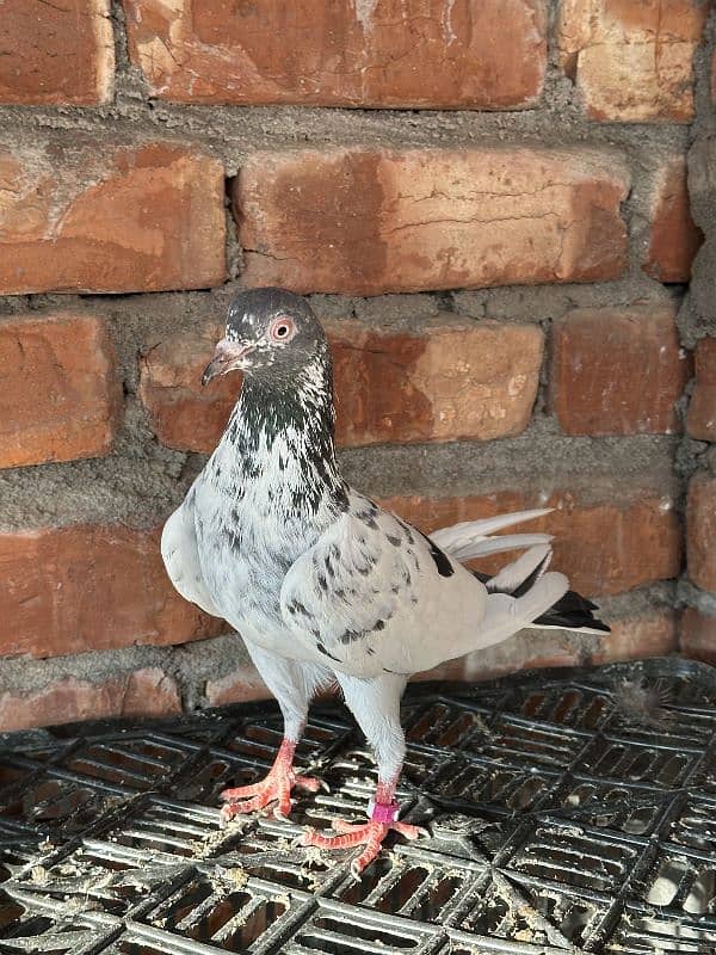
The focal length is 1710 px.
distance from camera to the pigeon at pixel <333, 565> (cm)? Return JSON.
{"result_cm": 90.4}
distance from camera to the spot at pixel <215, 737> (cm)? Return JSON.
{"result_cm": 102.4}
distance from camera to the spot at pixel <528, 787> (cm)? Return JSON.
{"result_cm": 96.7}
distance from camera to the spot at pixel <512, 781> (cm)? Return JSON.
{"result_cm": 97.0}
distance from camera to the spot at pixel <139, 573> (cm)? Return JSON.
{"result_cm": 103.9}
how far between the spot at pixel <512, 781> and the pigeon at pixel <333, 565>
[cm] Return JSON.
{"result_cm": 17.4}
